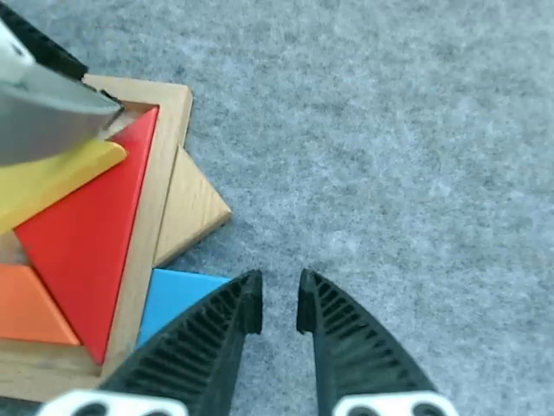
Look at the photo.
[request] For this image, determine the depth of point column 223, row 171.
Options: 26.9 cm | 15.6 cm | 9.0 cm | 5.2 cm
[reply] 15.6 cm
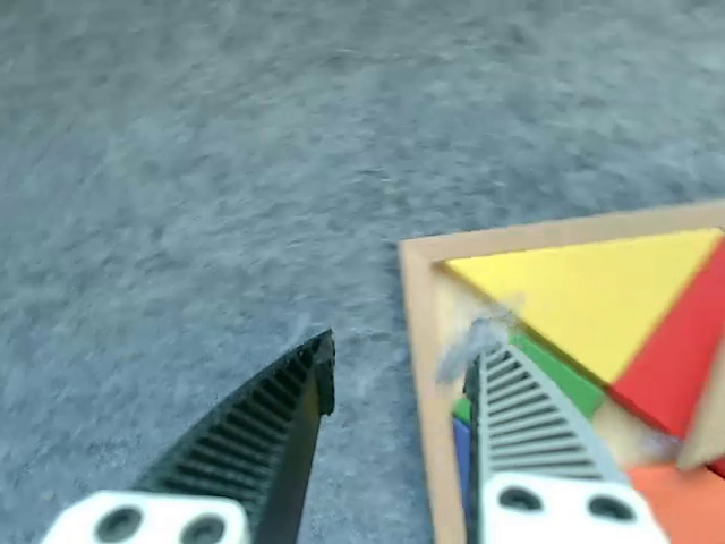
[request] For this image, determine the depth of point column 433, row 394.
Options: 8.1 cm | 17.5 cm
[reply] 17.5 cm
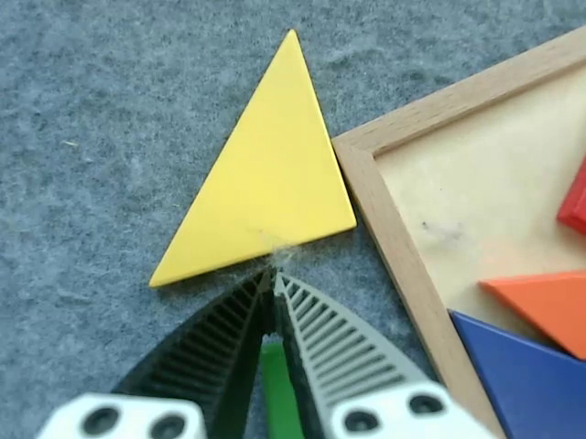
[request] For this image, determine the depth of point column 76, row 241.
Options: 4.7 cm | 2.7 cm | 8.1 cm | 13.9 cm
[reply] 13.9 cm
